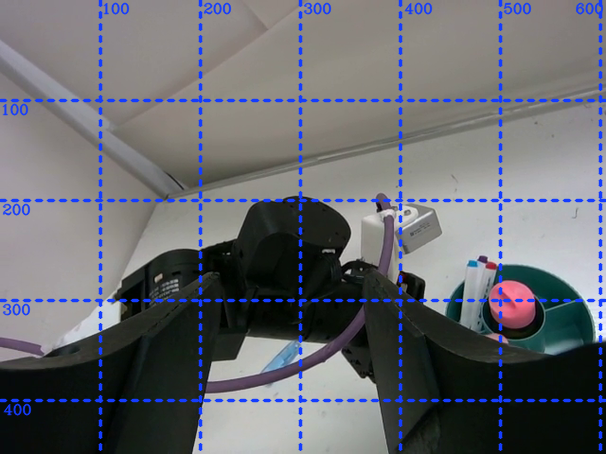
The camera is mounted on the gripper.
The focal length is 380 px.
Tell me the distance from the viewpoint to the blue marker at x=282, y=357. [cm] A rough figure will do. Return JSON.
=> {"result_cm": 62}
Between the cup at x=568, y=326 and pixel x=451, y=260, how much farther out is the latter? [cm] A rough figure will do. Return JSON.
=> {"result_cm": 15}
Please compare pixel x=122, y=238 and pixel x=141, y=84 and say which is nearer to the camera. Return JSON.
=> {"result": "pixel x=141, y=84"}
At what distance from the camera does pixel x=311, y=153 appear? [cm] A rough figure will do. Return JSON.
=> {"result_cm": 93}
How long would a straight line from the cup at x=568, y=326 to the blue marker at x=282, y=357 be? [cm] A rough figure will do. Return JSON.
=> {"result_cm": 41}
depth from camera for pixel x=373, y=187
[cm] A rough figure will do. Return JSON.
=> {"result_cm": 76}
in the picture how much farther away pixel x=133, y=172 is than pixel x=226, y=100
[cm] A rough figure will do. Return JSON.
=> {"result_cm": 27}
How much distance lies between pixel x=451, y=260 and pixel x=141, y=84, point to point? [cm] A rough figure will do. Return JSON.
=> {"result_cm": 76}
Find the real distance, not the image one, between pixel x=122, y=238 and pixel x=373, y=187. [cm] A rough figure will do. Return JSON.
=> {"result_cm": 70}
